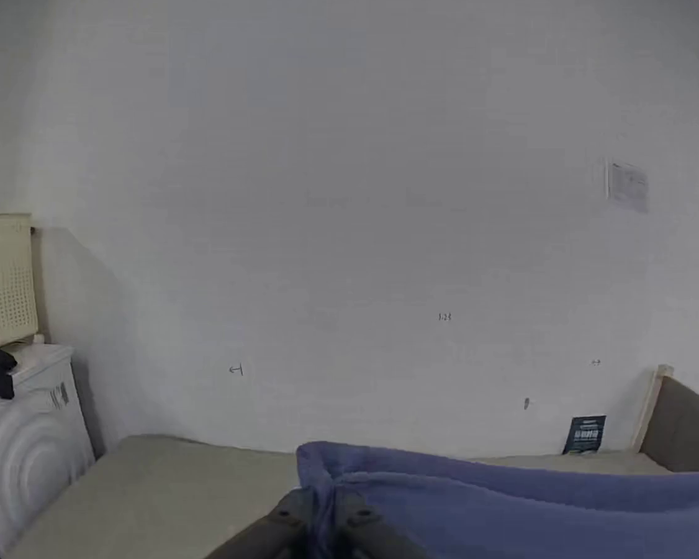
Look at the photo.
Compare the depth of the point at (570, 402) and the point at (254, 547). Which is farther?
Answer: The point at (570, 402) sits farther back.
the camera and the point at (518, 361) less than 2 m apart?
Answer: yep
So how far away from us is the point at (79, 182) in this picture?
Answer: Approximately 0.989 m.
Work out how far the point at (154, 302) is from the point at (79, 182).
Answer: About 0.542 m, straight-line.
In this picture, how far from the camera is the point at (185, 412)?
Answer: Roughly 1.063 m.
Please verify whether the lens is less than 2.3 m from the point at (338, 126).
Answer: yep
